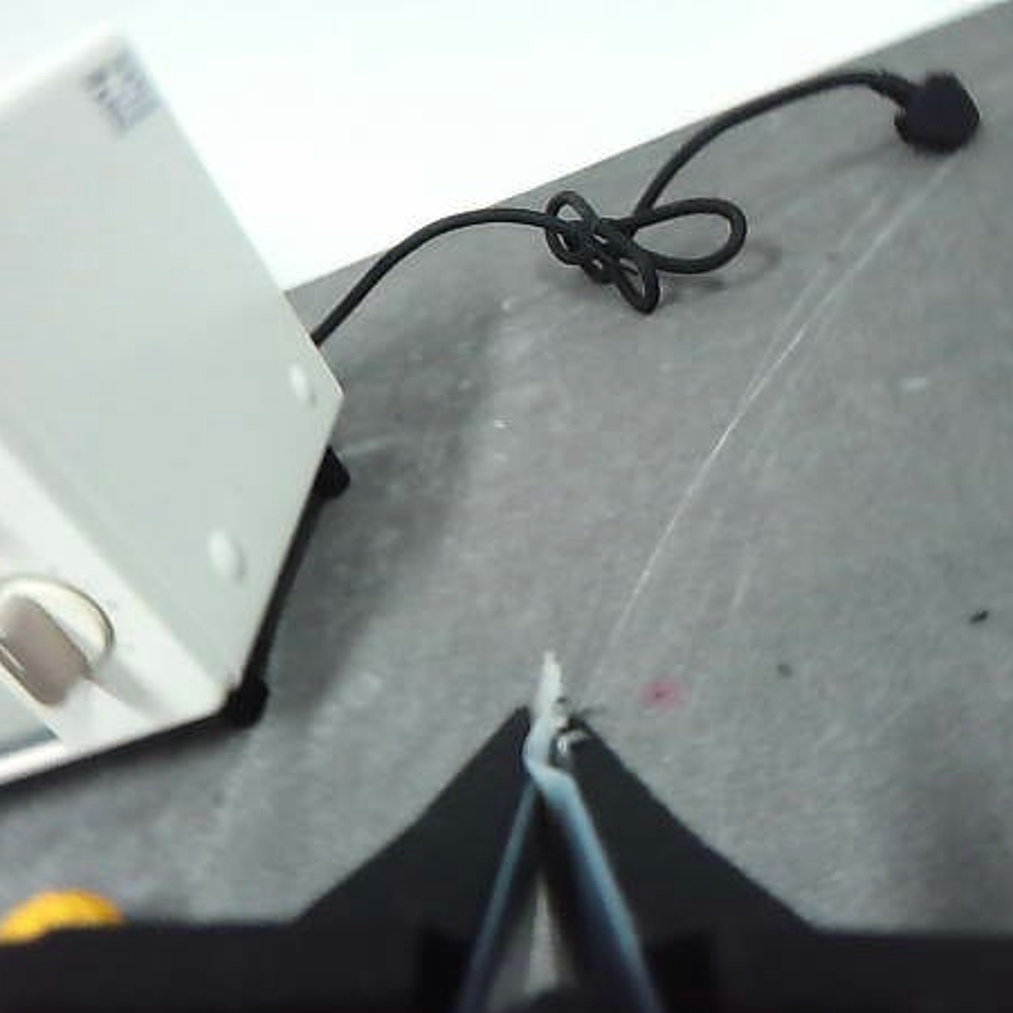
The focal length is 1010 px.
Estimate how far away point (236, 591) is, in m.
0.341
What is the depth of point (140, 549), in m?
0.301
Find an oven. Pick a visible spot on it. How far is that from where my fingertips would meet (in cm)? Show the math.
Where the fingertips would meet: pixel (546, 731), depth ~ 13.4 cm
Oven: pixel (84, 338), depth ~ 30.6 cm
Ahead = object depth - fingertip depth = 30.6 - 13.4 = 17.2 cm
Right of the fingertips ~ -13.9 cm
Down from the fingertips ~ -8.5 cm
Straight-line distance = sqrt(ahead**2 + right**2 + down**2) = sqrt(17.2**2 + (-13.9)**2 + (-8.5)**2) = 23.7 cm
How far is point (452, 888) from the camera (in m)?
0.084
